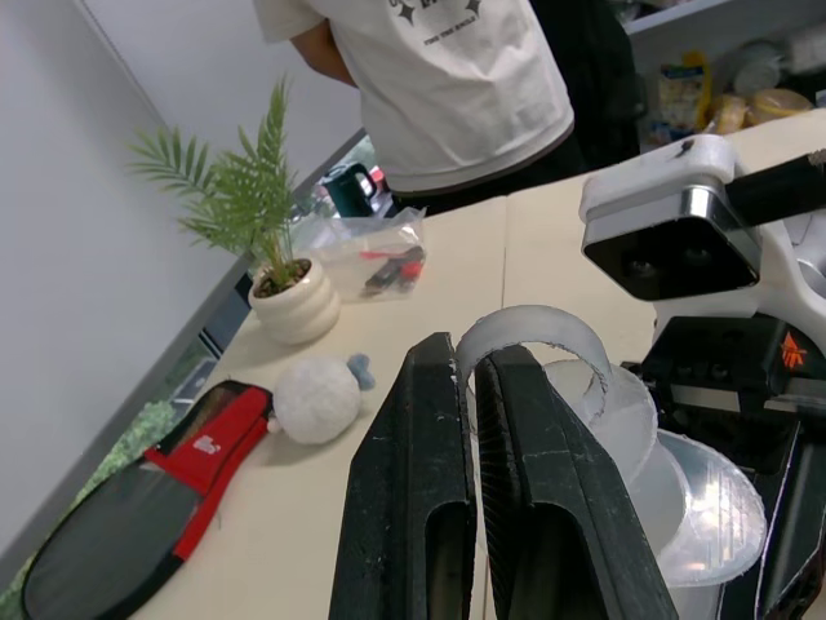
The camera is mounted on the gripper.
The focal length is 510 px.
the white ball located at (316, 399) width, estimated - 7.5 cm
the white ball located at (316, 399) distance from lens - 44.0 cm
